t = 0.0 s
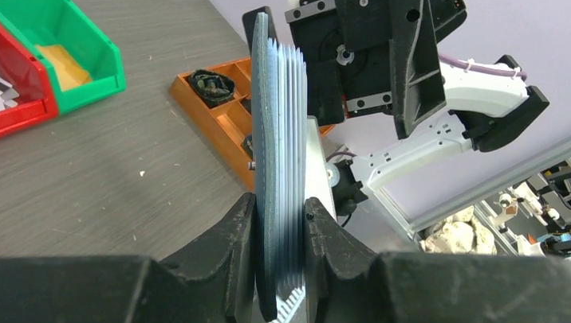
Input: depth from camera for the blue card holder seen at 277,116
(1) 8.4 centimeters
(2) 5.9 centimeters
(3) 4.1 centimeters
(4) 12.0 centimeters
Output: (4) 12.0 centimeters
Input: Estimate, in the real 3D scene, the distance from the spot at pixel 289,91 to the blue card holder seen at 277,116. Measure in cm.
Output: 1.0 centimeters
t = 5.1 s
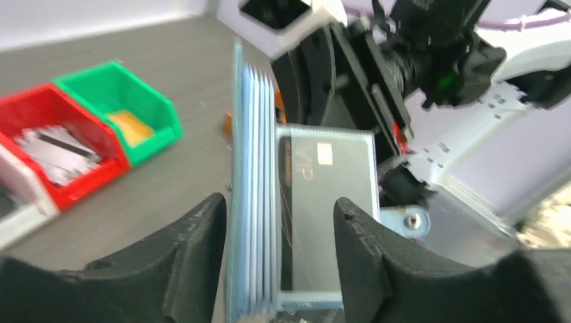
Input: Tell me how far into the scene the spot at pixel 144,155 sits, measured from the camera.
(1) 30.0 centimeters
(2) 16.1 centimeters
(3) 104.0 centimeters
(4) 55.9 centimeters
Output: (4) 55.9 centimeters
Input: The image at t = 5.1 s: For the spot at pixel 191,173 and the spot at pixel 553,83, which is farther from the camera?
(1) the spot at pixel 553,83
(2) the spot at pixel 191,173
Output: (2) the spot at pixel 191,173
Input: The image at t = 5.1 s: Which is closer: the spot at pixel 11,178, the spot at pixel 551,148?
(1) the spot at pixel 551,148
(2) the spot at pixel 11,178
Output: (2) the spot at pixel 11,178
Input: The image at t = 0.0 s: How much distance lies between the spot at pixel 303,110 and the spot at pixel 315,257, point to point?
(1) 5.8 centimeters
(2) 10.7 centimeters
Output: (1) 5.8 centimeters
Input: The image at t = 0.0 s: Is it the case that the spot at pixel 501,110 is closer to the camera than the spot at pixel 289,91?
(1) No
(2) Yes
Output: (1) No
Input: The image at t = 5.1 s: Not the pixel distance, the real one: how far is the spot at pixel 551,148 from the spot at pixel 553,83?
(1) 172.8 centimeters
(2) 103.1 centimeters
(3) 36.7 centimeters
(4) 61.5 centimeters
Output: (3) 36.7 centimeters
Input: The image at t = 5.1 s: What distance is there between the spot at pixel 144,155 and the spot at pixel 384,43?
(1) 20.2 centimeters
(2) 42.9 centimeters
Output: (2) 42.9 centimeters
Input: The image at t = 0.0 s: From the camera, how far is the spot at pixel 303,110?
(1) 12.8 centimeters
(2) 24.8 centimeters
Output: (1) 12.8 centimeters
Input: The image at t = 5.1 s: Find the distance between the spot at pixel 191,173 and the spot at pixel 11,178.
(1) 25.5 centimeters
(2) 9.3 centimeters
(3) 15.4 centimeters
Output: (1) 25.5 centimeters
